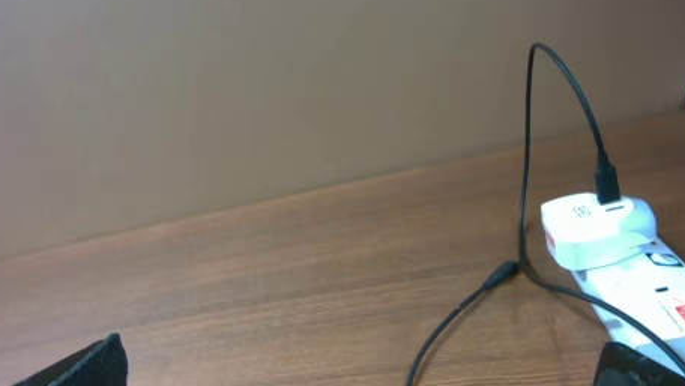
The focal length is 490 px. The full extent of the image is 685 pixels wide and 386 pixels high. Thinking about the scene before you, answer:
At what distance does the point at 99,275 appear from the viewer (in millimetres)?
613

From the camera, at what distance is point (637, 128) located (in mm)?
539

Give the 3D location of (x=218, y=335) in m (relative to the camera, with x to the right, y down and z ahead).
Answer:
(-0.109, 0.126, 0.434)

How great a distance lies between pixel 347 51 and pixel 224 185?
0.25 meters

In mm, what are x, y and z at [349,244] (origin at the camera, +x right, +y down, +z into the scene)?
(8, 53, 506)

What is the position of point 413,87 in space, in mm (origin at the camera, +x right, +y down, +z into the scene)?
(86, -126, 582)

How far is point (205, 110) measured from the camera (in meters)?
0.62

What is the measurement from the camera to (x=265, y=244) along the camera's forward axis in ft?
1.84

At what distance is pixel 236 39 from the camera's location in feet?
1.90

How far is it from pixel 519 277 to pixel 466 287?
0.139 feet

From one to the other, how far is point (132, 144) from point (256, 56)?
21.5 centimetres

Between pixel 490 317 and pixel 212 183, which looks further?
pixel 212 183

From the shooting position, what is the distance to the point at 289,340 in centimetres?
39.9

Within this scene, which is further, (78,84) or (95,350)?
(78,84)

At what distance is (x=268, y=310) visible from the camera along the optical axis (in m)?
0.45

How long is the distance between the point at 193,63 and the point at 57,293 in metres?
0.33

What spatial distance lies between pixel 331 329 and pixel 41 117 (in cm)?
51.3

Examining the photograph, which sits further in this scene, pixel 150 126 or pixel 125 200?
pixel 125 200

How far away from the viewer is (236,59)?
0.59m

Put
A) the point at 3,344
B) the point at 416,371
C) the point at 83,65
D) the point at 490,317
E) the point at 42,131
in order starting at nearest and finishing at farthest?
1. the point at 416,371
2. the point at 490,317
3. the point at 3,344
4. the point at 83,65
5. the point at 42,131

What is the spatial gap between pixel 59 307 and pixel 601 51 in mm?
687

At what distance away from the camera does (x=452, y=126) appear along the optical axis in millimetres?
598

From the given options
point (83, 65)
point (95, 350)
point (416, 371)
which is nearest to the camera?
point (95, 350)
